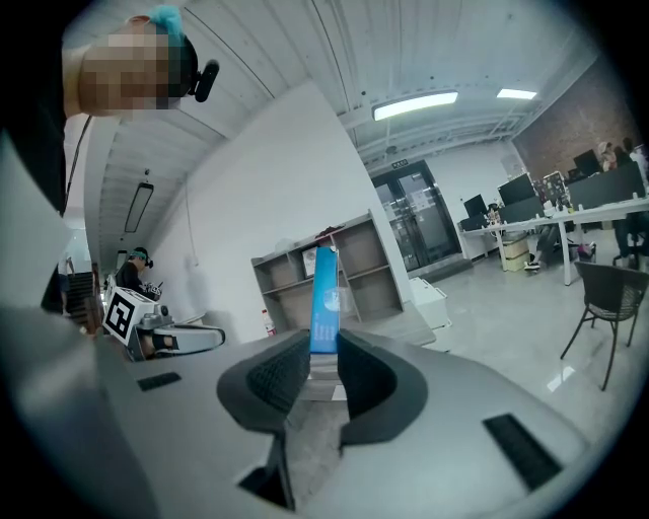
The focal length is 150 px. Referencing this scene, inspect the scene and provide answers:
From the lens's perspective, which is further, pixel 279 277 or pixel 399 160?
pixel 399 160

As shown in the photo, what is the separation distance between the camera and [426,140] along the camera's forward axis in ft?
8.04

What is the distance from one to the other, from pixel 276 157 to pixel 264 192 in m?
0.30

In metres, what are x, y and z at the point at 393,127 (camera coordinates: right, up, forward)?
(1.137, 2.104, 1.913)

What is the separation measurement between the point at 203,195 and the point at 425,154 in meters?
4.25

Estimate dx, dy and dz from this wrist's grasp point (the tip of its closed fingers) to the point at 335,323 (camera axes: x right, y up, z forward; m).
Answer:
(0.015, 0.003, 0.002)

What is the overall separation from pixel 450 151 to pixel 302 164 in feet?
13.07

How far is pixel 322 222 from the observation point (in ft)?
3.28

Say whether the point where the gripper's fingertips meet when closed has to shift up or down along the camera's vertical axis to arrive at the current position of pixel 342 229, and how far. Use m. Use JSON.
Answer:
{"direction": "up", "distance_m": 0.205}

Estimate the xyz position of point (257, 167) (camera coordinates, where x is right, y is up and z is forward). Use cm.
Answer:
(-57.3, 76.3, 114.4)

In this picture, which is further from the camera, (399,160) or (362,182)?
(399,160)

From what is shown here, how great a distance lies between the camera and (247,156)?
117.5cm

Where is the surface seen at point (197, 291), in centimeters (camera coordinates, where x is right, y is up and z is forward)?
(-150.7, -41.5, 149.3)

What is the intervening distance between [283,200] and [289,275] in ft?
1.83

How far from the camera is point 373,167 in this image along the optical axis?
284.2cm

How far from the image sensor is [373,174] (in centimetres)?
303.2

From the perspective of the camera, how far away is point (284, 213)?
42.48 inches

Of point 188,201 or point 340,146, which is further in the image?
point 188,201

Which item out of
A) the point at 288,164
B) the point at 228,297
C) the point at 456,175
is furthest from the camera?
the point at 456,175

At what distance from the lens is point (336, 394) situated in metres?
0.79

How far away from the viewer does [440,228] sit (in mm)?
2931

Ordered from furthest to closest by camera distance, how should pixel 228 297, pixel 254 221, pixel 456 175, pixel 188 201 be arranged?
pixel 456 175
pixel 188 201
pixel 228 297
pixel 254 221

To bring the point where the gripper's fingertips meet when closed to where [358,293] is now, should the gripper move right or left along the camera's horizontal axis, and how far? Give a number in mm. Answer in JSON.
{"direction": "right", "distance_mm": 230}

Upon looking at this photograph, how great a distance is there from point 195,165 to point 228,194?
1.01 m

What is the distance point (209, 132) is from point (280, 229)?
157.1cm

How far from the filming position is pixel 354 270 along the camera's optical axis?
96.2 cm

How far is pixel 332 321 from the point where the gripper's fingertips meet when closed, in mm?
14
